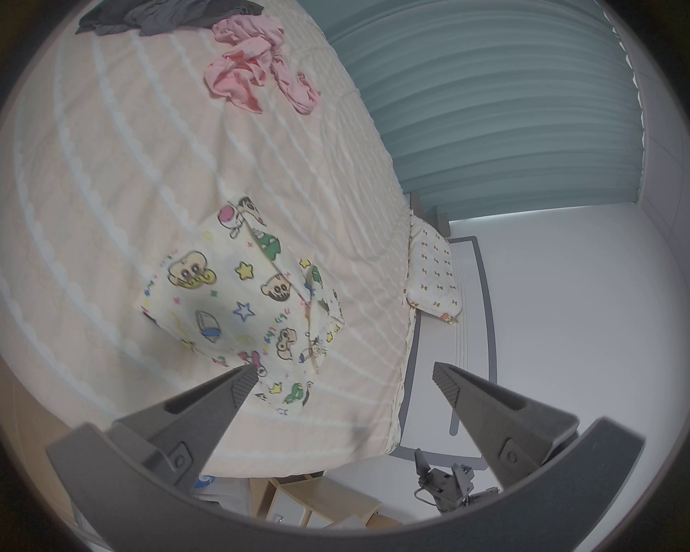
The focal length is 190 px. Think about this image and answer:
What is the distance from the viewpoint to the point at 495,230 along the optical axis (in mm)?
1210

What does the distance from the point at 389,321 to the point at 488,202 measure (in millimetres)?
1475

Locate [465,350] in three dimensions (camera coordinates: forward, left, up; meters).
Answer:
(0.845, -0.649, -0.395)

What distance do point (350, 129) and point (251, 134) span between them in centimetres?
51.1

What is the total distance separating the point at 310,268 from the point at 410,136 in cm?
134.0

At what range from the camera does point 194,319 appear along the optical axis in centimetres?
16.0

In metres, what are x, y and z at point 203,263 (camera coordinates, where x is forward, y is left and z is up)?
(0.173, 0.152, 0.014)

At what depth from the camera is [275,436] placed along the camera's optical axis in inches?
9.75

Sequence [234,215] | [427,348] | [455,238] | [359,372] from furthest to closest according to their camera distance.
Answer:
[455,238], [427,348], [359,372], [234,215]

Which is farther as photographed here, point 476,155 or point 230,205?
point 476,155

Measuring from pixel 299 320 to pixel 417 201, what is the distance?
161.2 centimetres

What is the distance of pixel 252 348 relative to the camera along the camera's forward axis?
0.671 feet

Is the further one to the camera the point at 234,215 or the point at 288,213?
the point at 288,213

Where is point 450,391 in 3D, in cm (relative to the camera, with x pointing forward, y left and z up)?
(7.7, -5.4, -5.9)

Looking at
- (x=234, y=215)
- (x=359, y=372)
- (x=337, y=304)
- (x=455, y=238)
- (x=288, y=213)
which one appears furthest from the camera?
(x=455, y=238)

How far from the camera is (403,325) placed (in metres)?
0.864

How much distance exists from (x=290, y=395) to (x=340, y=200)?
1.503 ft

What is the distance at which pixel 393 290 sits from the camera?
2.484ft

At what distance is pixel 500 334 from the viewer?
0.801 metres

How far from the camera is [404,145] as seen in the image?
115.2 cm

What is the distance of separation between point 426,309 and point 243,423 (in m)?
0.941

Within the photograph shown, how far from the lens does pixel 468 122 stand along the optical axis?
0.866 m

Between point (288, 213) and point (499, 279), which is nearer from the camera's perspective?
point (288, 213)
